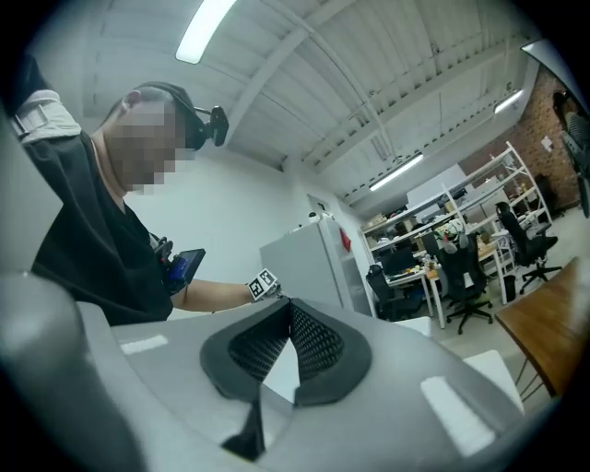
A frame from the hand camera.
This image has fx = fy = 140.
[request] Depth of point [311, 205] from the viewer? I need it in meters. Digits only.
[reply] 1.57
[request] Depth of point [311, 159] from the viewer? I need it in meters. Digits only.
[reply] 2.05
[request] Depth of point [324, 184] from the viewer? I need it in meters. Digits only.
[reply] 2.19
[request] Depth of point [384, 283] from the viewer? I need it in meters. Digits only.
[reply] 1.85
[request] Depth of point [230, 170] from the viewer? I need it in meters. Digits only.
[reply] 1.27
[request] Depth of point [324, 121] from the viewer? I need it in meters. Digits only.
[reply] 1.47
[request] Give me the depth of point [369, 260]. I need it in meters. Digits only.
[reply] 2.68
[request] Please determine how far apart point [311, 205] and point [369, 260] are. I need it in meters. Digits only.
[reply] 1.97
